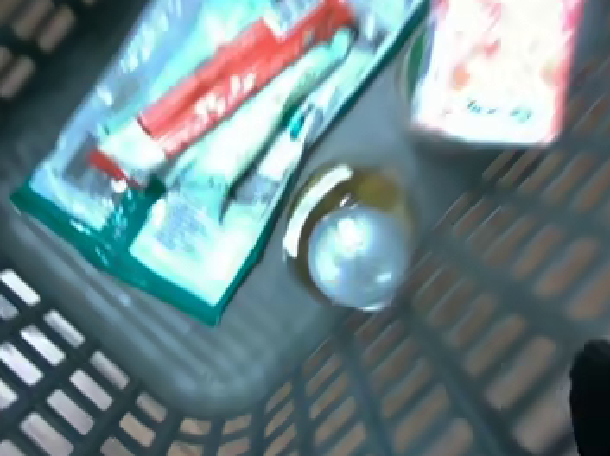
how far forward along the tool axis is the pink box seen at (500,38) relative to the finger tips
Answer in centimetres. 14.8
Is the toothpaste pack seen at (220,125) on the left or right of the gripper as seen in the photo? left
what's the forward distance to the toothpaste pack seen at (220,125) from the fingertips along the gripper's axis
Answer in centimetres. 21.9
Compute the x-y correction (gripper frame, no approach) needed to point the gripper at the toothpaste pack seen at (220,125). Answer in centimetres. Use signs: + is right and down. -3.4, 3.8
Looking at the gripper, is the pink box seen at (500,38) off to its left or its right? right
